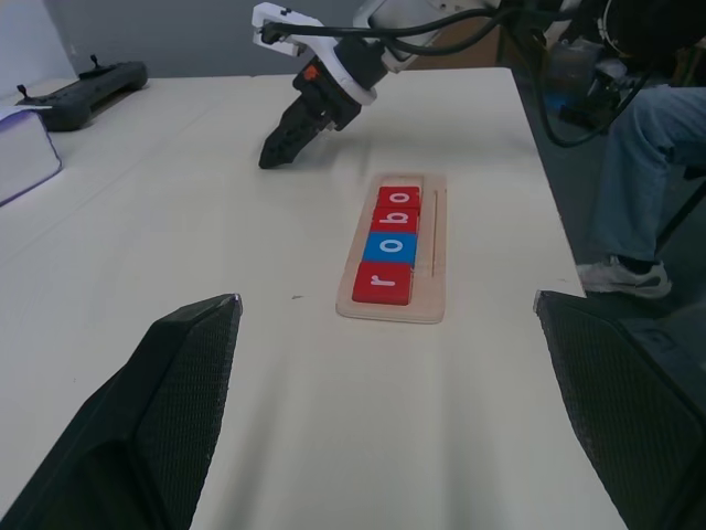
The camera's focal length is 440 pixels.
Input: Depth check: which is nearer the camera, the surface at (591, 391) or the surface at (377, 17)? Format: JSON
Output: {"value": "surface at (591, 391)"}
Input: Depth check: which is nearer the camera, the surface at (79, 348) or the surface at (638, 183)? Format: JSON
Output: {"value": "surface at (79, 348)"}
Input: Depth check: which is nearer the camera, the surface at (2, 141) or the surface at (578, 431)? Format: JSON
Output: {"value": "surface at (578, 431)"}
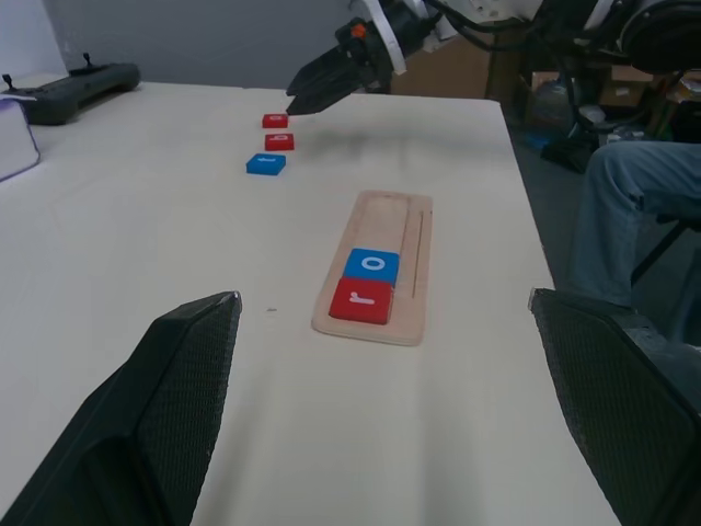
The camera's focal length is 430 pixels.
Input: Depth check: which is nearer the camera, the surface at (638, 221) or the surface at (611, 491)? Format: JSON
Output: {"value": "surface at (611, 491)"}
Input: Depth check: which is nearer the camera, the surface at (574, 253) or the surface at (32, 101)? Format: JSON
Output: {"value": "surface at (32, 101)"}
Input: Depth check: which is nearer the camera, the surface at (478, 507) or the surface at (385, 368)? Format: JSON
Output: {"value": "surface at (478, 507)"}
